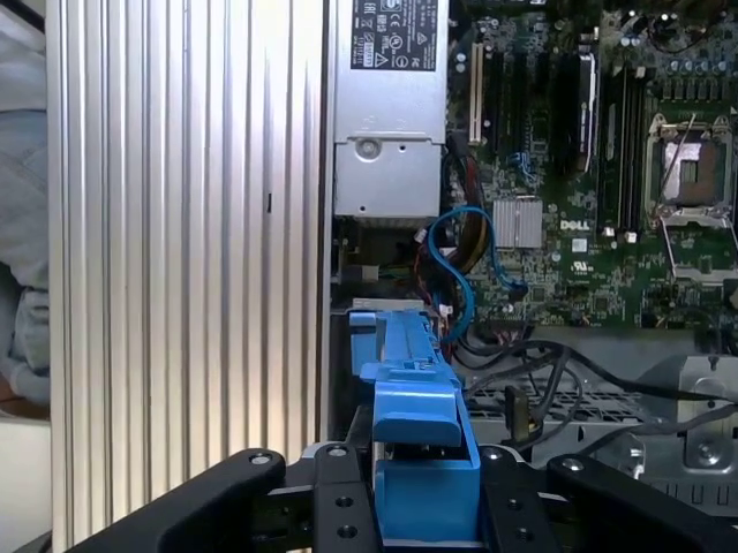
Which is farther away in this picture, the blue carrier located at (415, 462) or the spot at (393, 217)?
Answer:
The spot at (393, 217) is deeper.
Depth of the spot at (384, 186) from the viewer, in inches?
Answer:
Approximately 10.7 in.
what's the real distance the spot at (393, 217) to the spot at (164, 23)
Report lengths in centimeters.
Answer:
approx 33.8 cm
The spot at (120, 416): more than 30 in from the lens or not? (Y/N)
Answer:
N
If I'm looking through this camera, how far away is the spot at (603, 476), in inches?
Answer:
I'd say 4.1 in.
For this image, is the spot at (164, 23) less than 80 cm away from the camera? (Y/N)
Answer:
Y
